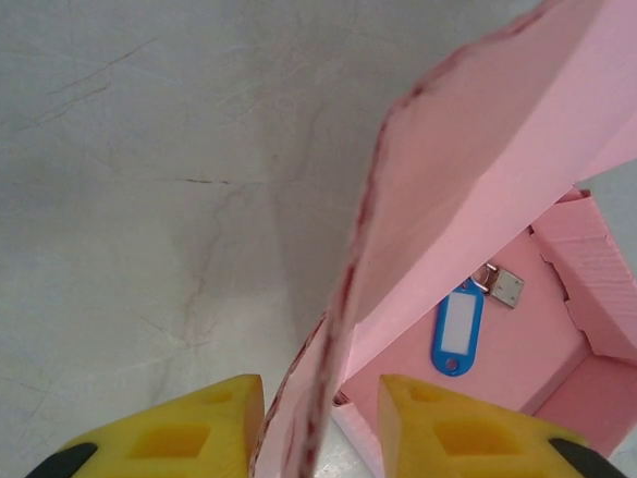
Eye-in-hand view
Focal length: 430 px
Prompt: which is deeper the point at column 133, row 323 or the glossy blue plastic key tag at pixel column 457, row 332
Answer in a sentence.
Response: Between the glossy blue plastic key tag at pixel column 457, row 332 and the point at column 133, row 323, the one that lies farther from the camera is the glossy blue plastic key tag at pixel column 457, row 332.

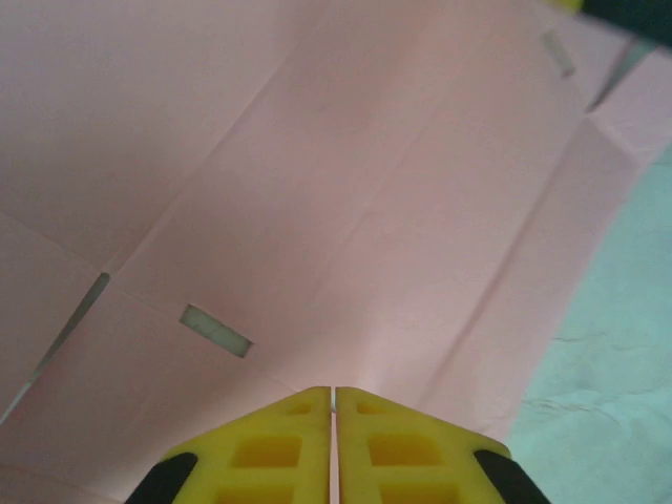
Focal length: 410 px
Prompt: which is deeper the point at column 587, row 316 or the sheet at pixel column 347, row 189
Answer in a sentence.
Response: Between the sheet at pixel column 347, row 189 and the point at column 587, row 316, the one that lies farther from the camera is the point at column 587, row 316.

